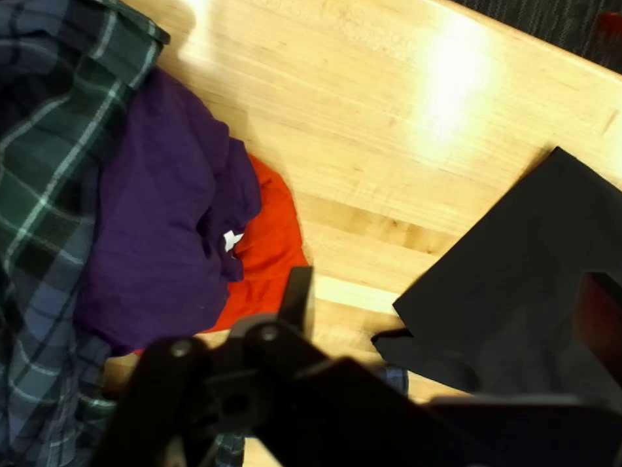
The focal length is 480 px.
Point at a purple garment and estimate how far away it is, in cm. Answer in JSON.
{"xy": [178, 185], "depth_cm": 31.0}
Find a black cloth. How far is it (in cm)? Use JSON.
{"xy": [492, 342], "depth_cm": 49.1}
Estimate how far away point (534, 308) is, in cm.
49.3
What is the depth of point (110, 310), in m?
0.352
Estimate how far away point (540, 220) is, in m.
0.460
